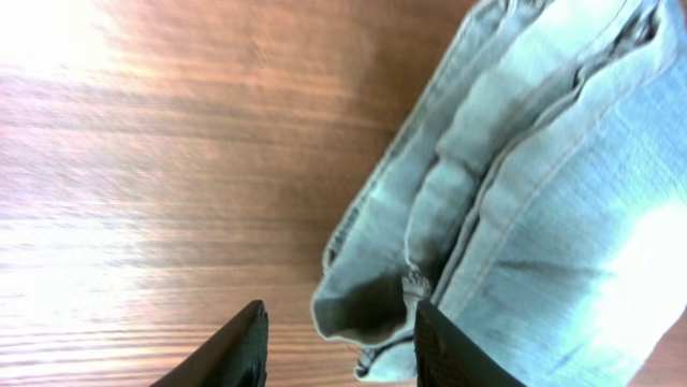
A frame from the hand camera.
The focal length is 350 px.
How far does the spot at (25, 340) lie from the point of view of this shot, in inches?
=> Roughly 6.5 in.
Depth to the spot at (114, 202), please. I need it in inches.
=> Depth: 6.0 in.
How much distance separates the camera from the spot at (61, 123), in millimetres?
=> The camera is 136 mm from the spot at (61, 123).
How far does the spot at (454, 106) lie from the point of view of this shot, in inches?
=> I'd estimate 6.3 in.
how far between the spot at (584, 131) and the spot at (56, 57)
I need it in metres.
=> Estimated: 0.216 m.
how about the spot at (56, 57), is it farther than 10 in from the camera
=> no
